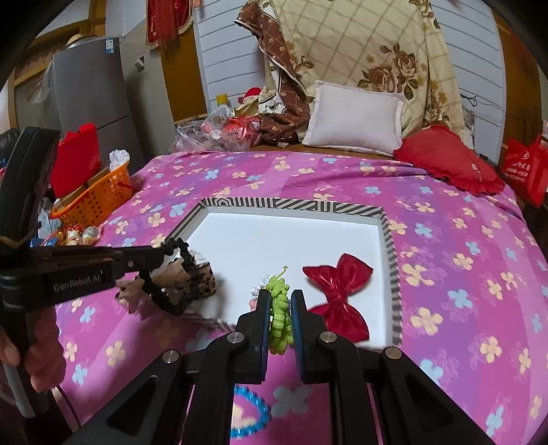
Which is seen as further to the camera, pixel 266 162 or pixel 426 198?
pixel 266 162

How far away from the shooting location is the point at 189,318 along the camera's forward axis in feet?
0.742

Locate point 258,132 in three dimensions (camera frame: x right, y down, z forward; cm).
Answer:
(-8.2, -50.5, 86.8)

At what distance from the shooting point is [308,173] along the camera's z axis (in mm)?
461

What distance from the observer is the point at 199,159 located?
0.751 m

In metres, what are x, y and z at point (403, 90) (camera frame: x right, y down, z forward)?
(0.579, -0.695, 0.637)

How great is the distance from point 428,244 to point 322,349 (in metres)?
0.320

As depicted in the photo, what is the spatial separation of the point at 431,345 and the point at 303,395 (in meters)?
0.152

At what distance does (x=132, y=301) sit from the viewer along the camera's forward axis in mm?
211

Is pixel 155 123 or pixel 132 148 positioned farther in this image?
pixel 155 123

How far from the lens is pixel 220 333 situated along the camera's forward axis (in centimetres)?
22.0

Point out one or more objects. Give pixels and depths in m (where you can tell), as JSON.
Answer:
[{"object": "orange basket", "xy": [96, 199], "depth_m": 0.455}, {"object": "beaded bracelet", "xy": [279, 308]}, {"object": "pink floral bedspread", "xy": [445, 240], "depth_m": 0.285}, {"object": "blue bead bracelet", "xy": [250, 416]}, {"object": "red bow", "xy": [337, 291], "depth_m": 0.222}]

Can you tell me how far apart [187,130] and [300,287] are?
92.0 centimetres

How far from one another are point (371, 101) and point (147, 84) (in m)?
1.630

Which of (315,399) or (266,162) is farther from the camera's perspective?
(266,162)

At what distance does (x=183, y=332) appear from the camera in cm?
22.4

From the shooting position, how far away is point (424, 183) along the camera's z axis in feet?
1.450

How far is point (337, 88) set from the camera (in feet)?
2.486
